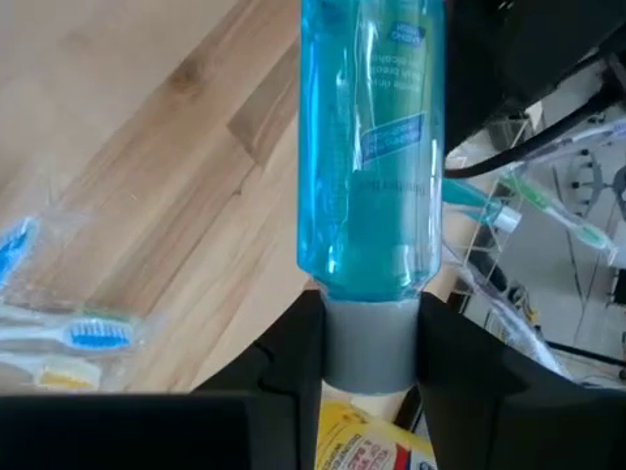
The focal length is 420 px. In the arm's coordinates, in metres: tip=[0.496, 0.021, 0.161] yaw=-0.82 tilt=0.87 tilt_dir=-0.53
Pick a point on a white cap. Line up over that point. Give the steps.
White cap: pixel (372, 327)
Going straight down, the gripper lands at: (105, 242)
Error right in the image: about -0.015 m, ignoring height (the point only appears right of the landing spot because of the viewpoint)
Error up in the image: about 0.002 m
Image right, in the arm's axes = (cos(yaw), sin(yaw)) = (cos(-0.82), sin(-0.82)) = (0.682, -0.731)
Image up, in the arm's axes = (-sin(yaw), cos(yaw)) = (0.731, 0.682)
Move = error right * image right + error up * image up = -0.015 * (0.682, -0.731) + 0.002 * (0.731, 0.682) = (-0.009, 0.012) m
Goal = tip + move = (0.496, 0.021) + (-0.009, 0.012) = (0.487, 0.033) m
Length of the move = sqrt((-0.009)^2 + 0.012^2) = 0.015 m
Lined up already (within 0.02 m)? 0.015 < 0.02, so yes
